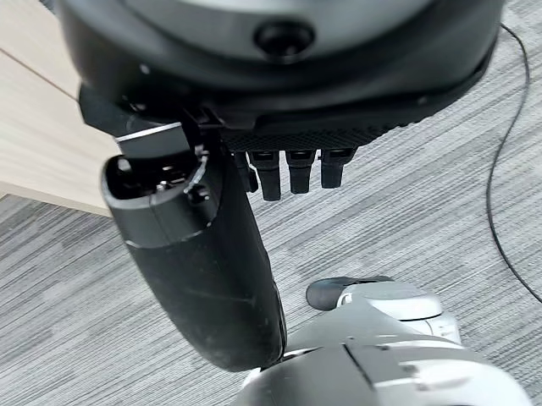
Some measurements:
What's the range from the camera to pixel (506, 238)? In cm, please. 53 cm
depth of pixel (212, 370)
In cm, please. 62 cm
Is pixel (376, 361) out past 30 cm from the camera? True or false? False
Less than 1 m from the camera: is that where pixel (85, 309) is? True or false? True
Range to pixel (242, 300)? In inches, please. 3 in
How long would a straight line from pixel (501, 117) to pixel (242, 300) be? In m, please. 0.75 m
